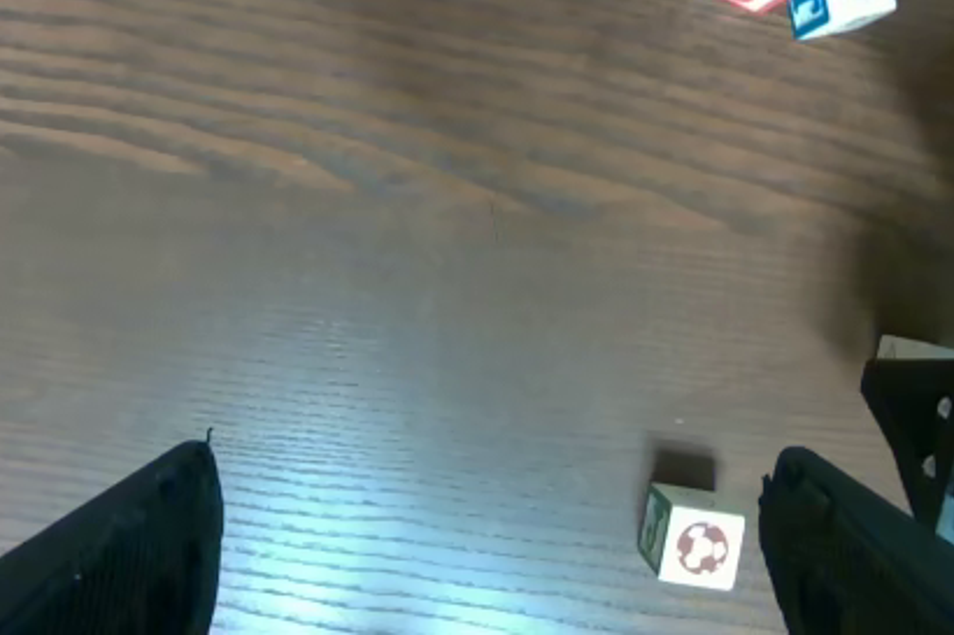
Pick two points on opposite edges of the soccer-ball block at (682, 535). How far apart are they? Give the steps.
Actual span ≈ 3.9 cm
Edges: (641, 528), (739, 546)
Apparent span = √((739 − 641)² + (546 − 528)²) = 100 px
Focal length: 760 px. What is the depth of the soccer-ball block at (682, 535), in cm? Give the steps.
Depth = focal length × actual span ÷ apparent span = 760 × 3.9 ÷ 100 = 29.6 cm
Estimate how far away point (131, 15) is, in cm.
30.3
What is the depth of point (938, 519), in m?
0.239
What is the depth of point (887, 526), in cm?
7.2
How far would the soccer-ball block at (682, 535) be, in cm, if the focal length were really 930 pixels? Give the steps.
Depth = focal length × actual span ÷ apparent span = 930 × 3.9 ÷ 100 = 36.3 cm
